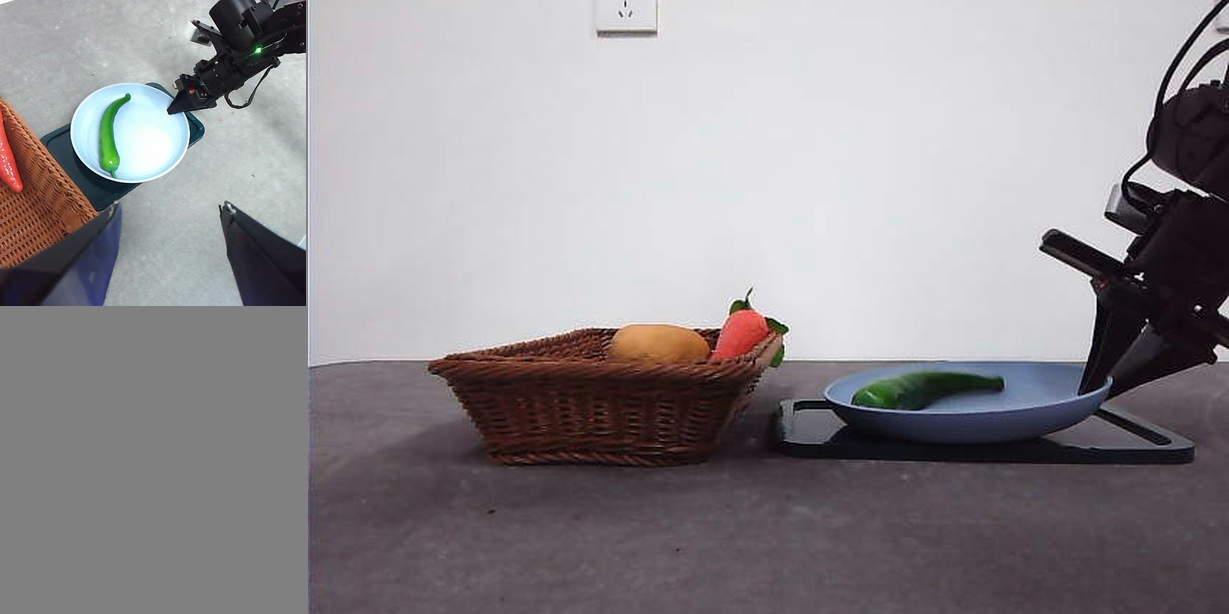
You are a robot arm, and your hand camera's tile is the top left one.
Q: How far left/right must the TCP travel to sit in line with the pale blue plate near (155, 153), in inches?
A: Left 1.2 inches.
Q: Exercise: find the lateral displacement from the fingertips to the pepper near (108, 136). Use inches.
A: Left 4.2 inches.
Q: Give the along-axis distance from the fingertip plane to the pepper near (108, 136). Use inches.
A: 13.7 inches.
